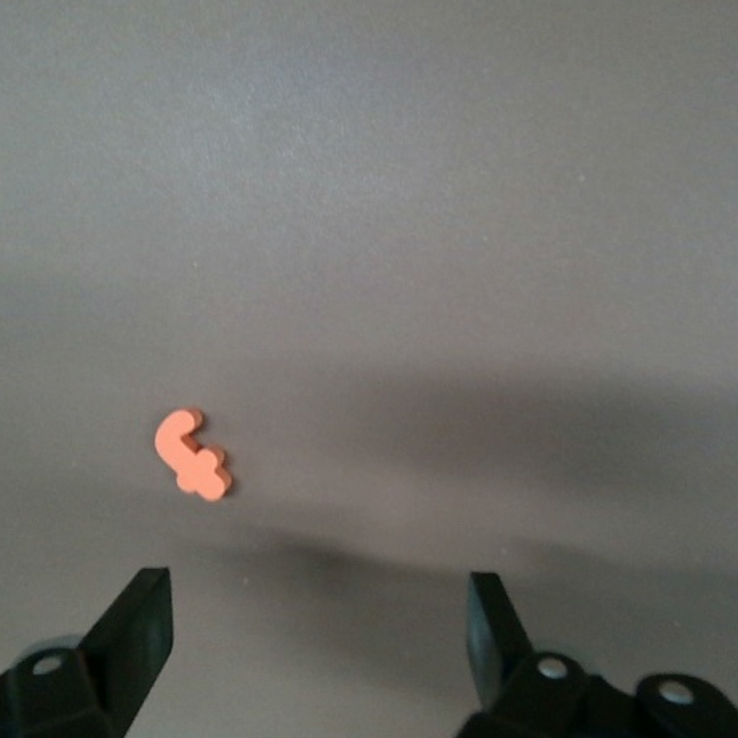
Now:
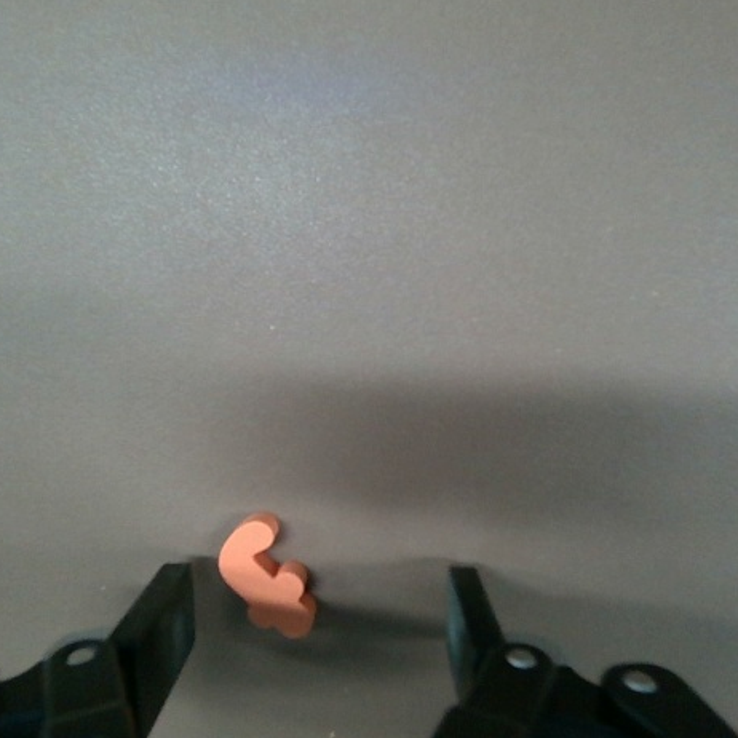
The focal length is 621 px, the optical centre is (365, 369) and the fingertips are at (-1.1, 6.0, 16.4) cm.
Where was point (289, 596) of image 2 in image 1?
[207, 468]
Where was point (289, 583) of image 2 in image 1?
[207, 458]
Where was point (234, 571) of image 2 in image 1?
[165, 447]
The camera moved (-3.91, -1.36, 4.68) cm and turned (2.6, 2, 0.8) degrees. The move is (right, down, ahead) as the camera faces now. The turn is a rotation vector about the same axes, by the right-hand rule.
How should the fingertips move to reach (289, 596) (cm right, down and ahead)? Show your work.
Match in image 1: (207, 468)
Lens distortion: small
Without the rotation = (207, 468) rotated by (-2.6, -2, -0.8) degrees = (184, 501)
Shift in x = 184 − 289 = -105 px
Pixels from centre = 184 − 365 = -181 px
Depth = (focal length × move right − pixels from centre × move ahead) ÷ shift = (621 × (-3.91) − (-181) × 4.68) ÷ (-105) = (-2428.11 − (-847.08)) ÷ (-105) = -1581.03 ÷ (-105) = 15.1 cm
Right of the camera = (x − centre x) × depth ÷ focal length = (289 − 365) × 15.1 ÷ 621 = -1.8 cm
Down from the camera = (y − centre y) × depth ÷ focal length = (596 − 369) × 15.1 ÷ 621 = 5.5 cm
Offset = (right, down, depth) − fingertips = (-1.8, 5.5, 15.1) − (-1.1, 6.0, 16.4) = (-0.7, -0.5, -1.3) cm
Is that point where the fingertips would close? yes
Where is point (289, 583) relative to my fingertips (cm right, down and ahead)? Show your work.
Match in image 1: (207, 458)
Lens distortion: small
Without the rotation = (207, 458) rotated by (-2.6, -2, -0.8) degrees = (184, 490)
Shift in x = 184 − 289 = -105 px
Pixels from centre = 184 − 365 = -181 px
Depth = (focal length × move right − pixels from centre × move ahead) ÷ shift = (621 × (-3.91) − (-181) × 4.68) ÷ (-105) = (-2428.11 − (-847.08)) ÷ (-105) = -1581.03 ÷ (-105) = 15.1 cm
Right of the camera = (x − centre x) × depth ÷ focal length = (289 − 365) × 15.1 ÷ 621 = -1.8 cm
Down from the camera = (y − centre y) × depth ÷ focal length = (583 − 369) × 15.1 ÷ 621 = 5.2 cm
Offset = (right, down, depth) − fingertips = (-1.8, 5.2, 15.1) − (-1.1, 6.0, 16.4) = (-0.7, -0.8, -1.3) cm
Is that point where the fingertips would close? yes
